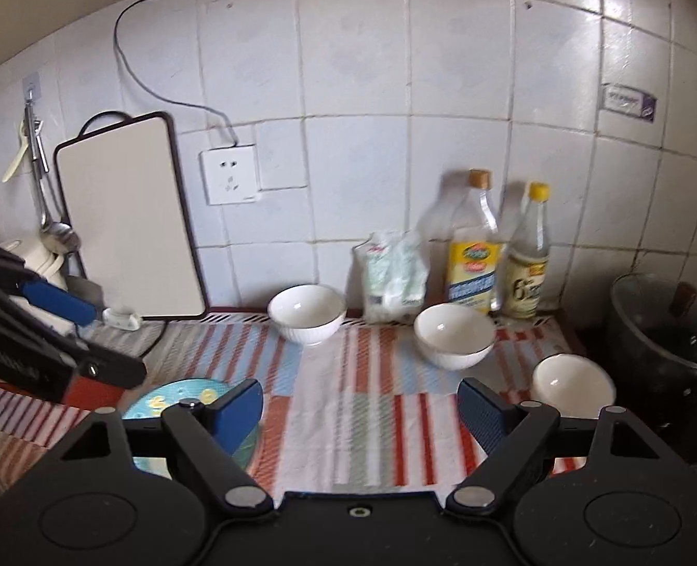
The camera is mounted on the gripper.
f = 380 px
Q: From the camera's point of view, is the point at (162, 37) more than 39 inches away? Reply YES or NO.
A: NO.
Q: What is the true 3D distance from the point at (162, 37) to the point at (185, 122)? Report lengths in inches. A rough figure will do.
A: 6 inches.
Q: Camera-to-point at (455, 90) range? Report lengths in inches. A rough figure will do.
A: 19 inches.
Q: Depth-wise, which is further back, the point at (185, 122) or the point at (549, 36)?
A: The point at (185, 122).
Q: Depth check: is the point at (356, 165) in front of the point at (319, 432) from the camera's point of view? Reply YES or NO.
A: NO.
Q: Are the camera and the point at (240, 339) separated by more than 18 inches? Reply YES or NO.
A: YES.
